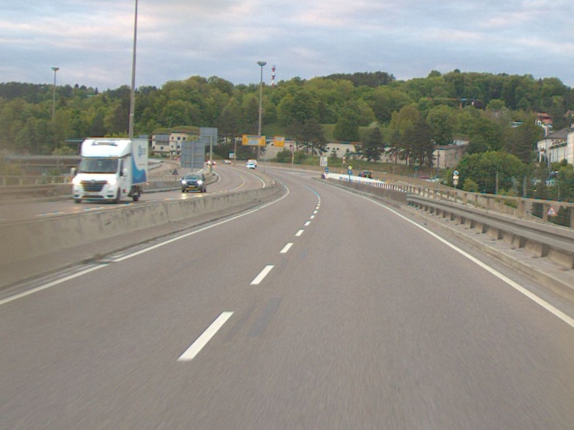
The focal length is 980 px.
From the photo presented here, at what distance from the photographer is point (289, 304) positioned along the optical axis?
39.7 feet

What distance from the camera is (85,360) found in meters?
8.58

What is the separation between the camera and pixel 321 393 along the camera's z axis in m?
7.17

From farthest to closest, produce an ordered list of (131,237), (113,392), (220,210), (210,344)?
(220,210) > (131,237) > (210,344) > (113,392)

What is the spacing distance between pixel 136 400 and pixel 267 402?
3.08 ft

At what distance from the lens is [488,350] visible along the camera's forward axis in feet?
28.9

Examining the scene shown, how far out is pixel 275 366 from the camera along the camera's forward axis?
816 centimetres

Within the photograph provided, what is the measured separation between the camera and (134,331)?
1010cm

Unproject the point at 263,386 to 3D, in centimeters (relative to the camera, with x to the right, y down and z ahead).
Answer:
(-16, 121, 735)

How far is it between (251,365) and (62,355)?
69.0 inches

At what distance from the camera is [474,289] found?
13.7 metres

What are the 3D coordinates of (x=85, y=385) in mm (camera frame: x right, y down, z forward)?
(-1492, 1212, 7568)

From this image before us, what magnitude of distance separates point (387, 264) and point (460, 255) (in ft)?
8.89

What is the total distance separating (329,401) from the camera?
6.98m

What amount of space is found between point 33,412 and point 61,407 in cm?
20

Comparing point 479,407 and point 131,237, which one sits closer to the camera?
point 479,407

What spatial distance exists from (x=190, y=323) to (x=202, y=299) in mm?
2063

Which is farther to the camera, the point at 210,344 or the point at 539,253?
the point at 539,253

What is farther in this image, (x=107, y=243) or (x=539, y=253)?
(x=107, y=243)

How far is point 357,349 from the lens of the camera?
9004 mm

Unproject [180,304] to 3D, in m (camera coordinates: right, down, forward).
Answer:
(-1.28, 1.04, 12.15)

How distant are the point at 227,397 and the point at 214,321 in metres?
3.80

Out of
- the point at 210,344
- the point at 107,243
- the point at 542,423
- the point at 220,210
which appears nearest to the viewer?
the point at 542,423
